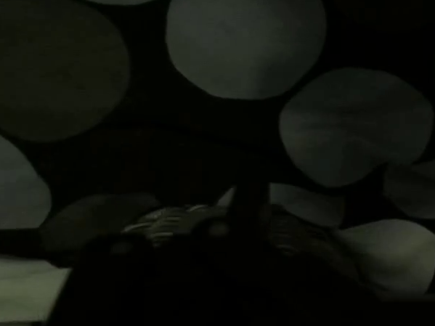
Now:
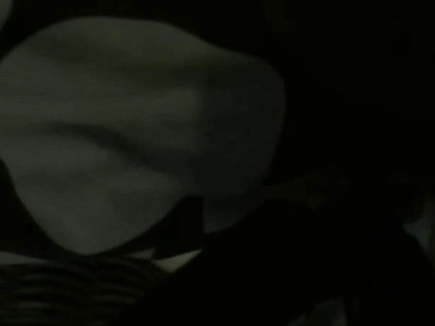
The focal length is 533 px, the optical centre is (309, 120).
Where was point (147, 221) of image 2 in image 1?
[361, 178]
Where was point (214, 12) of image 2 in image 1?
[409, 63]
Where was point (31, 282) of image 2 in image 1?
[282, 225]
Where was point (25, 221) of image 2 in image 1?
[298, 175]
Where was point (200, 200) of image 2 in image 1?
[389, 168]
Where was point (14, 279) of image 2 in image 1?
[273, 222]
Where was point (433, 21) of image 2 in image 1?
out of view
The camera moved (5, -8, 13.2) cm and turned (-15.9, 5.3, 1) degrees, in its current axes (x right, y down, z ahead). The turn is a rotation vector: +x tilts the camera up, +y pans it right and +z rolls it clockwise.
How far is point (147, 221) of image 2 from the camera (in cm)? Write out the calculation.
Match in image 1: (361, 178)
Lens distortion: small
Without the rotation = (361, 178) rotated by (15.9, -5.3, -1) degrees = (311, 28)
Shift in y = 28 − 221 = -193 px
Pixels from centre = 28 − 120 = -92 px
Depth = (focal length × move down − pixels from centre × move ahead) / shift = (533 × (-8) − (-92) × 13.2) / (-193) = (-4264 − (-1214.4)) / (-193) = -3049.6 / (-193) = 15.8 cm
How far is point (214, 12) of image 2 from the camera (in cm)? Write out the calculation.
Match in image 1: (409, 63)
Lens distortion: small
Without the rotation = (409, 63) rotated by (15.9, -5.3, -1) degrees = (361, -95)
Shift in x = 361 − 214 = 147 px
Pixels from centre = 361 − 309 = 52 px
Depth = (focal length × move right − pixels from centre × move ahead) / shift = (533 × 5 − 52 × 13.2) / 147 = (2665 − 686.4) / 147 = 1978.6 / 147 = 13.5 cm
